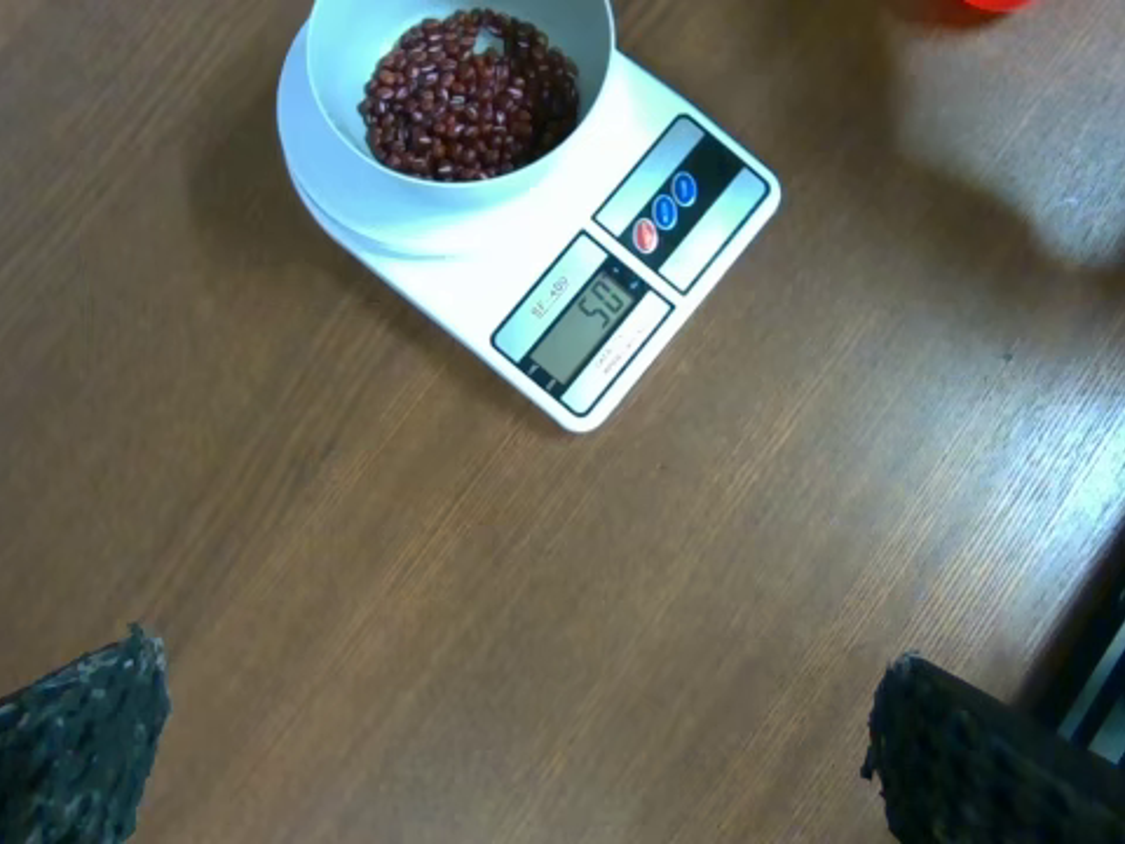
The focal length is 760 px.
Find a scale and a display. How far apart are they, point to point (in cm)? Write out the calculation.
Scale: pixel (563, 277), depth ≈ 34.3 cm
Display: pixel (589, 320), depth ≈ 34.3 cm
Gap in the image plane ≈ 2.2 cm
Depth gap = 34.3 - 34.3 = 0.0 cm
Total distance = √(gap in the image plane² + depth gap²) = √(2.2² + 0.0²) = 2.2 cm
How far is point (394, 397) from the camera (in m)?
0.360
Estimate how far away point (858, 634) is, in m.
0.337
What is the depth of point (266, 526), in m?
0.352
